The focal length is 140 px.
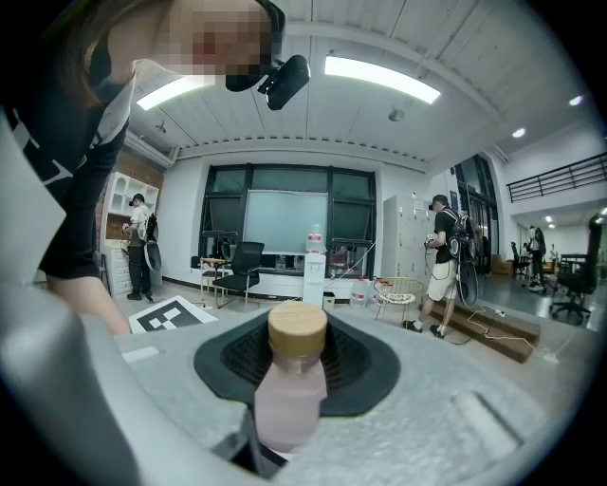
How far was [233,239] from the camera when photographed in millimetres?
2694

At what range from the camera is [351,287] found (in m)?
2.333

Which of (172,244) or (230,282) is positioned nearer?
(230,282)

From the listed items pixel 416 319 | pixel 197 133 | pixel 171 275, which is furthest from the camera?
pixel 171 275

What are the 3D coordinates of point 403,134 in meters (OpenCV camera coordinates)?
(1.693, -1.736, 1.757)

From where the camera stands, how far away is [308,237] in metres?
2.181

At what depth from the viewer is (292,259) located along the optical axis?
8.898 ft

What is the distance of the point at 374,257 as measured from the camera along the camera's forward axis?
2.536 m

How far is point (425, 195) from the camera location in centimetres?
239.9

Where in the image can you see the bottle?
(290, 389)

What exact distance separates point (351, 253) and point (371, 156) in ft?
6.337

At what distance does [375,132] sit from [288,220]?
2.203 meters

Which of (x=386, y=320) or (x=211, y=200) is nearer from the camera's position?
(x=386, y=320)

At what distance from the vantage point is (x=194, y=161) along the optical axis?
242.1 centimetres

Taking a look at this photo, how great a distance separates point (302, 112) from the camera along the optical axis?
169.1 centimetres

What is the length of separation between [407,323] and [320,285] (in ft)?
4.226

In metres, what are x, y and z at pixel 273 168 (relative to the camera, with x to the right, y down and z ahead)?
(-0.573, -1.460, 2.763)

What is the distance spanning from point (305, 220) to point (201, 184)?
2.296 meters
